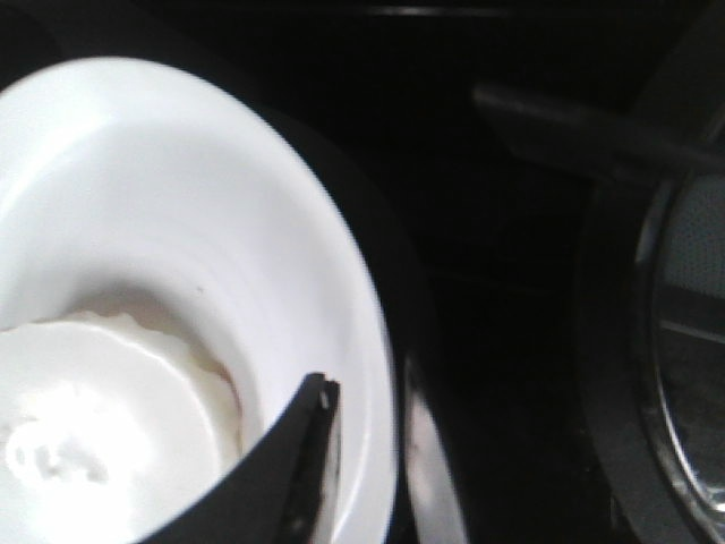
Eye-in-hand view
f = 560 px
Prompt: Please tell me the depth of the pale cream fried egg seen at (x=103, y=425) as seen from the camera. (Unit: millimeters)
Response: 177

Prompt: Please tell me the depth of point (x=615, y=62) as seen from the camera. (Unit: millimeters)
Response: 129

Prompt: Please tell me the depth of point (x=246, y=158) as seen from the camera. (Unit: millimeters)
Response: 164

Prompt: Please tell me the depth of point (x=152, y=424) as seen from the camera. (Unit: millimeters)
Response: 171

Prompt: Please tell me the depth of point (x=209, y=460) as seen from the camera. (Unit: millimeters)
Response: 166

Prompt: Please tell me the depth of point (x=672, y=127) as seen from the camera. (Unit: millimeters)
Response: 115

